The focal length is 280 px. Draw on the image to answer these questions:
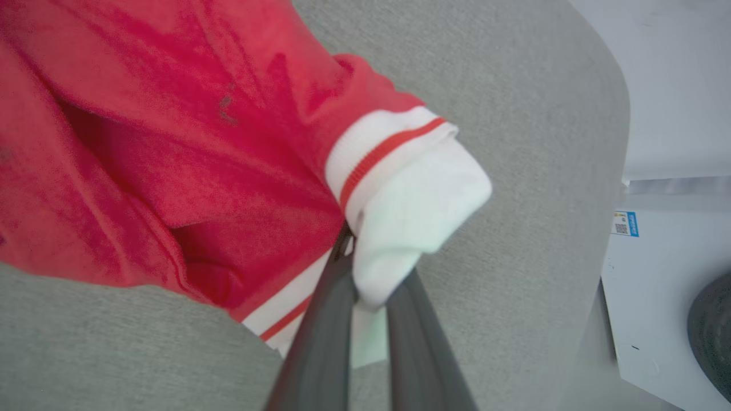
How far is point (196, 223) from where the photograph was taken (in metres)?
0.122

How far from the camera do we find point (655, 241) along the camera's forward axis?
0.643 meters

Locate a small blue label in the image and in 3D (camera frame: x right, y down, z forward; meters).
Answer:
(625, 222), at (0.673, 0.050, 0.687)

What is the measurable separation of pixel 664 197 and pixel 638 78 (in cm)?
39.9

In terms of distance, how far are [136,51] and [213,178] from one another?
2.31 inches

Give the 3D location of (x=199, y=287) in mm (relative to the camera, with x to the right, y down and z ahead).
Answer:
(-72, 37, 119)

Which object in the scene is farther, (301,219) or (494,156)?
(494,156)

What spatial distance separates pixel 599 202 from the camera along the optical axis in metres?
0.266

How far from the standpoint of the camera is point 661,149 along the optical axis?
59.5 cm

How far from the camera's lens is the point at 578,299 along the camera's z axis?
0.829 feet

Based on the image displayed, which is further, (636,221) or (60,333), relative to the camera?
(636,221)

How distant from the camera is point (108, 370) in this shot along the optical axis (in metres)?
0.120

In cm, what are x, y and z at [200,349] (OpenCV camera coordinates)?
(-8.0, 7.2, 13.3)

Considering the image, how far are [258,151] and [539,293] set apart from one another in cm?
23.7

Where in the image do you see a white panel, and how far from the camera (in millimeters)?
(657, 257), 651 millimeters

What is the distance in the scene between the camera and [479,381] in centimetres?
19.8

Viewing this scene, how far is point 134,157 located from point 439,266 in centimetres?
17.2

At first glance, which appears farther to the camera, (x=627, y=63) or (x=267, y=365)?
(x=627, y=63)

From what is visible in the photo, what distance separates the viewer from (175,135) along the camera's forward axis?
0.112 meters
